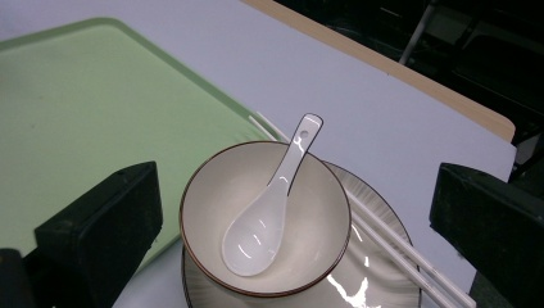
1. What's the spatial distance between the spot at (377, 262) and the spot at (281, 112)?
[a] 63 inches
[b] 16 inches
[c] 8 inches
[d] 32 inches
c
2. How far is the spot at (281, 112) from me, looking through this camera?
[a] 90 inches
[b] 14 inches
[c] 26 inches
[d] 48 inches
b
3. So how far away from us is the spot at (492, 78) in this picture?
[a] 311 inches
[b] 73 inches
[c] 35 inches
[d] 150 inches
c
4. depth of the spot at (377, 262)
[a] 9 inches
[b] 14 inches
[c] 6 inches
[d] 4 inches
a
5. Work out how far the spot at (185, 130) is from the camera's viewpoint.
[a] 12 inches
[b] 7 inches
a
